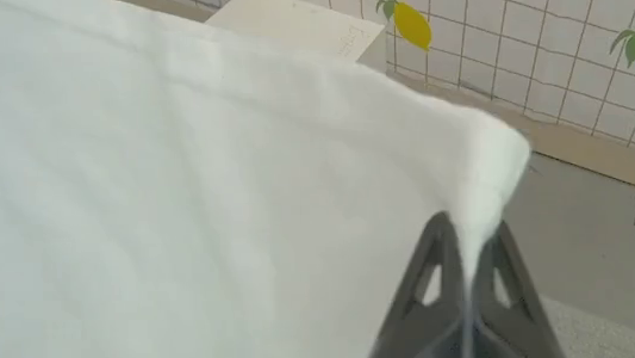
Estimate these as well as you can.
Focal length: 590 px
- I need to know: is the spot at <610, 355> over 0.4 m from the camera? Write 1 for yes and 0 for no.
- 0
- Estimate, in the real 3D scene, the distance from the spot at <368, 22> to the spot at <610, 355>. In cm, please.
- It's about 60.4 cm.
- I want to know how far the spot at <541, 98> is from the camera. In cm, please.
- It's about 72.3 cm away.
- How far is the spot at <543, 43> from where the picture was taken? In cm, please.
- It's roughly 66.6 cm from the lens.
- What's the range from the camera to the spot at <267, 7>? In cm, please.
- That's 83.4 cm.
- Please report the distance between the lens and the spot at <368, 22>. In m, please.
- About 0.791 m.
